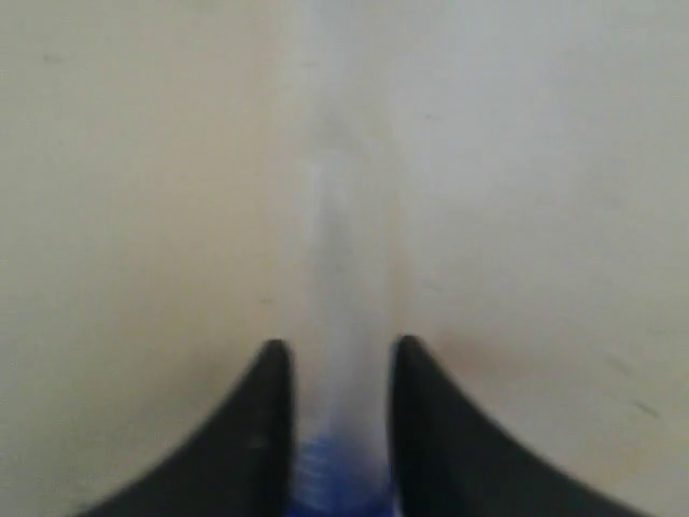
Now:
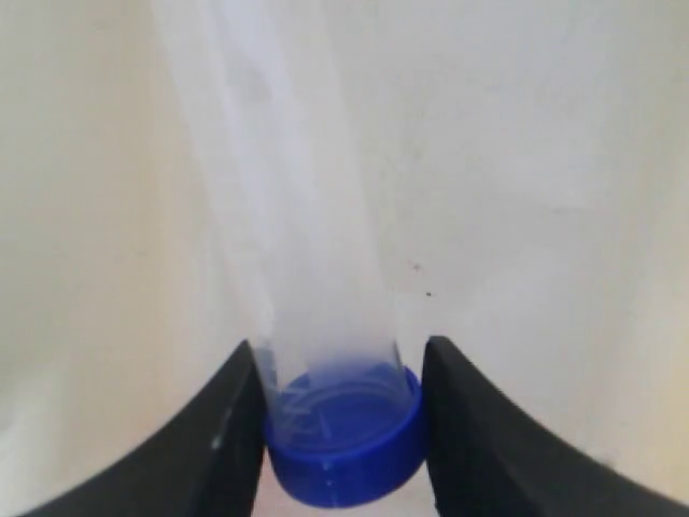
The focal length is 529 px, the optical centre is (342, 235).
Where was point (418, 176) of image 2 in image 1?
[533, 221]
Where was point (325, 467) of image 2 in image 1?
moved
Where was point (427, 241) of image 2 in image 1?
[550, 303]
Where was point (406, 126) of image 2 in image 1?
[514, 159]
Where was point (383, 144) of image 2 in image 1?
[484, 184]
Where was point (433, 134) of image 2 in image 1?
[552, 166]
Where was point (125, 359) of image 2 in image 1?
hidden
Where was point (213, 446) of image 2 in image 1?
on the gripper
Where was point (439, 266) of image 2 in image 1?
[568, 333]
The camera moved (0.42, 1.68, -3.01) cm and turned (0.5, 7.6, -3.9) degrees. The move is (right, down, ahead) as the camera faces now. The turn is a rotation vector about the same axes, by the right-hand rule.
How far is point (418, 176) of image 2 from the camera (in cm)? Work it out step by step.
In image 1: (533, 221)
Lens distortion: small
Without the rotation = (533, 221) rotated by (-0.5, -7.6, 3.9) degrees = (457, 236)
Disparity in y = 236 − 176 = 60 px
Pixels from centre = 236 − 235 = 1 px
Depth = (focal length × move down − pixels from centre × move ahead) / disparity = (529 × 1.68 − 1 × (-3.01)) / 60 = (888.72 − (-3.01)) / 60 = 891.73 / 60 = 14.9 cm
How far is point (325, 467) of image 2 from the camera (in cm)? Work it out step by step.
In image 1: it moved, so can't triangulate
Estimated depth ≈ 8.8 cm
